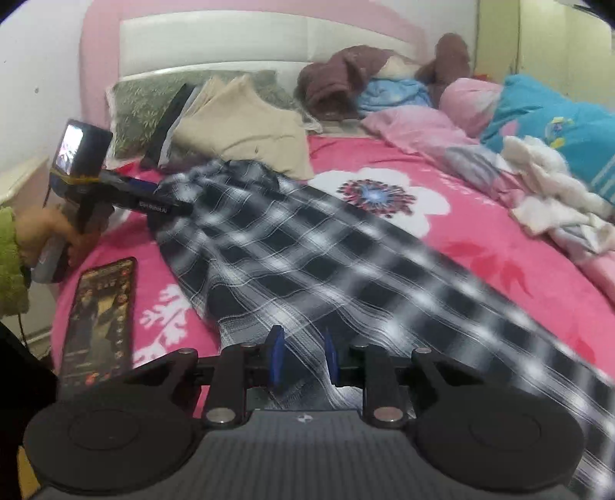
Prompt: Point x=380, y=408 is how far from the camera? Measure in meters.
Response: about 0.060 meters

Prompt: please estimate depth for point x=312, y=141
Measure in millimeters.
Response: about 637 millimeters

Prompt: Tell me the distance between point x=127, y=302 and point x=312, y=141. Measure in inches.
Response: about 21.9 inches

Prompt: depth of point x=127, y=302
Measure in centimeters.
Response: about 21.6 centimeters

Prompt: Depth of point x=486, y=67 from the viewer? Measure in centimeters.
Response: about 131.9 centimeters

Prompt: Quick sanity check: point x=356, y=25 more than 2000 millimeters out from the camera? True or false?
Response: false

